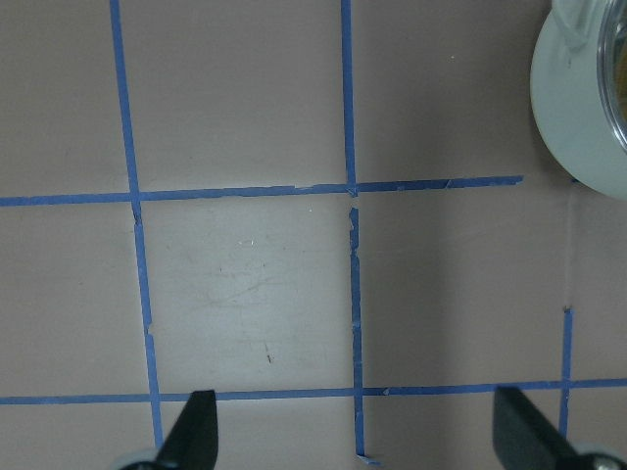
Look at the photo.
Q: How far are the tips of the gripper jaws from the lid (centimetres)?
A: 35.2 cm
